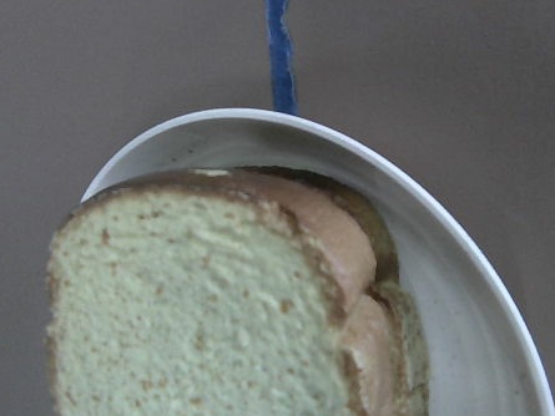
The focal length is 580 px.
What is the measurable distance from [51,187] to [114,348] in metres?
0.153

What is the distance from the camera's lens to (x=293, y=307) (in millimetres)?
129

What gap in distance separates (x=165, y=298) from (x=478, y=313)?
0.323ft

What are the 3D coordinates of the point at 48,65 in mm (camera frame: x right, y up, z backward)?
(-110, 69, -275)

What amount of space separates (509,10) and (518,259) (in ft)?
0.248

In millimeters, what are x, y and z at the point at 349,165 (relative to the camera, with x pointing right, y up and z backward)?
(24, 14, -191)

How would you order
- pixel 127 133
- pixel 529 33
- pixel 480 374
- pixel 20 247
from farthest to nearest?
pixel 20 247
pixel 127 133
pixel 480 374
pixel 529 33

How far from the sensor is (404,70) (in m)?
0.186

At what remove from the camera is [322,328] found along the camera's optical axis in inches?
4.95

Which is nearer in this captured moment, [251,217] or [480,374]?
[251,217]

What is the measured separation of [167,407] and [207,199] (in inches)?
2.27

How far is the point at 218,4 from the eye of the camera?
219mm

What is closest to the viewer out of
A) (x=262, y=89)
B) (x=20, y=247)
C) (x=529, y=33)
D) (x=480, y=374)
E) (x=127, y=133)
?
(x=529, y=33)

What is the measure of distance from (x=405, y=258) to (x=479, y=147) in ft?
0.141

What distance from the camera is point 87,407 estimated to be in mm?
169

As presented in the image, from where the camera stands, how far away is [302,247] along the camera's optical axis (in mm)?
126

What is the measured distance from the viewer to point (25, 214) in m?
0.304

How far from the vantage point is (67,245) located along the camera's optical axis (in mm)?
163

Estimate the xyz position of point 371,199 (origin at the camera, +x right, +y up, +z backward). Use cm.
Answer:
(3.1, 0.3, -19.0)

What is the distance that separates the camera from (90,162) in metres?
0.271

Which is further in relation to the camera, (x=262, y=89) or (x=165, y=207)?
(x=262, y=89)

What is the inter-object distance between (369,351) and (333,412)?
1.5 centimetres

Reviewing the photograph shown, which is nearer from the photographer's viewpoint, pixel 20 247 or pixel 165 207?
pixel 165 207
